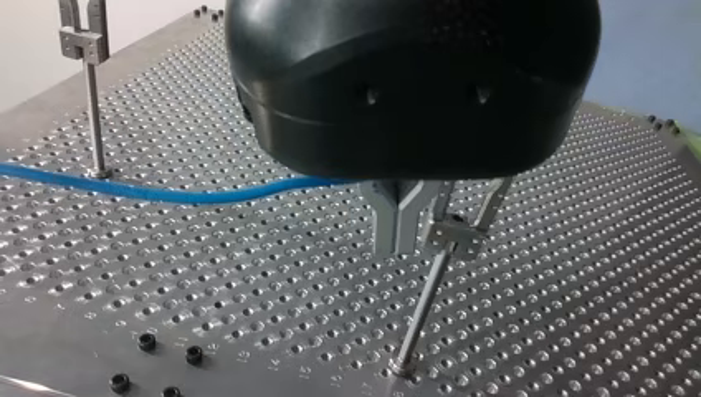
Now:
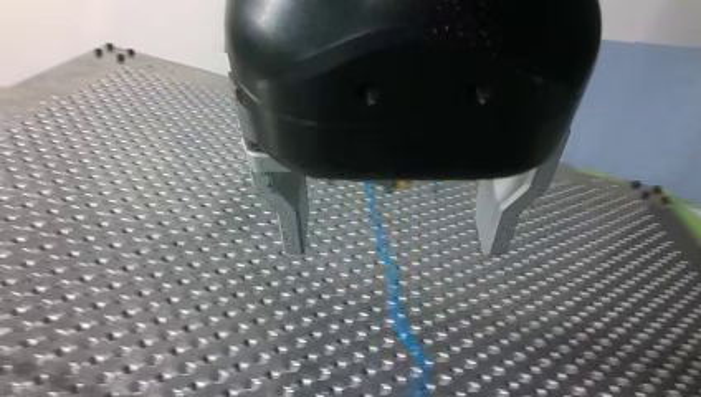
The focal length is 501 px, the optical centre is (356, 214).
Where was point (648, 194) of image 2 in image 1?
[662, 127]
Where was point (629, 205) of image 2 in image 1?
[646, 140]
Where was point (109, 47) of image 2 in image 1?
[204, 8]
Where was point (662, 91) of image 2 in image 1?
[684, 44]
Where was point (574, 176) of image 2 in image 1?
[597, 111]
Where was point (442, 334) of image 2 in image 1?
hidden
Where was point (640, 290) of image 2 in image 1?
[645, 192]
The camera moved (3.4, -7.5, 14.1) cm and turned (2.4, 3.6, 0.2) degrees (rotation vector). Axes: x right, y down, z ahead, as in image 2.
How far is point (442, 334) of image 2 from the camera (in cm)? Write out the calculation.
Same point in image 1: hidden, so can't triangulate
Depth by eye ~ 37.8 cm
